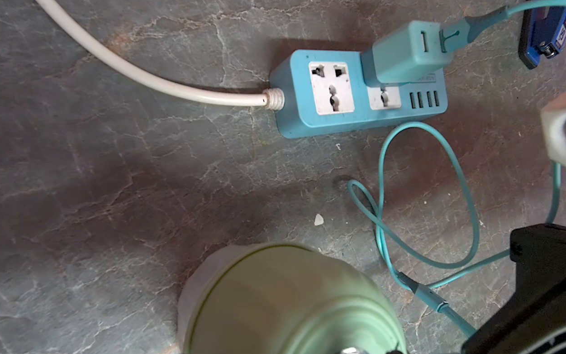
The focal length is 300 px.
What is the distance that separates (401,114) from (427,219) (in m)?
0.109

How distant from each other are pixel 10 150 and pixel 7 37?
54 millimetres

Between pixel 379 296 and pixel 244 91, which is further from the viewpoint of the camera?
pixel 244 91

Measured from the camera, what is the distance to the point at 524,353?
0.116 metres

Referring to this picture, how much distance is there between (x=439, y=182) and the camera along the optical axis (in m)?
0.308

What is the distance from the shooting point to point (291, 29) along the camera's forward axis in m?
0.241

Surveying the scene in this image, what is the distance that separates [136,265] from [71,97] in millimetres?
93

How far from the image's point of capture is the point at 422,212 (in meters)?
0.292

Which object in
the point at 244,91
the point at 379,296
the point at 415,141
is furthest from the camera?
the point at 415,141

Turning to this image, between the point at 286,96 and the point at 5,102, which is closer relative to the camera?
the point at 5,102

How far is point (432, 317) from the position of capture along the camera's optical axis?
285 millimetres

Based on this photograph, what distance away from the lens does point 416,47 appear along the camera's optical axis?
7.54 inches

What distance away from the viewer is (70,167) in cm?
16.6

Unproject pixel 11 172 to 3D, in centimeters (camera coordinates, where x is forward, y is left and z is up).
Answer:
(15.5, 13.5, 0.2)

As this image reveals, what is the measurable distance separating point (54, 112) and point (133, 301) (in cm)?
10.5

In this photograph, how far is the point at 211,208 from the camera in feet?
0.651

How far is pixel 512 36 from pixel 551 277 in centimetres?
37.8

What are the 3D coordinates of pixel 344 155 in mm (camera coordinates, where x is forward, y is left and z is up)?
(253, -51, 16)

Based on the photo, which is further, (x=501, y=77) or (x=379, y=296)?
(x=501, y=77)

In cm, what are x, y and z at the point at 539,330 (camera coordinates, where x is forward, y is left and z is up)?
(12.0, -10.5, -5.9)

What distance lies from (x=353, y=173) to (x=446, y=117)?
0.141 m

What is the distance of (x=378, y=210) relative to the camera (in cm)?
26.3

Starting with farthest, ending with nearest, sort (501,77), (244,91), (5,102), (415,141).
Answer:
(501,77) → (415,141) → (244,91) → (5,102)
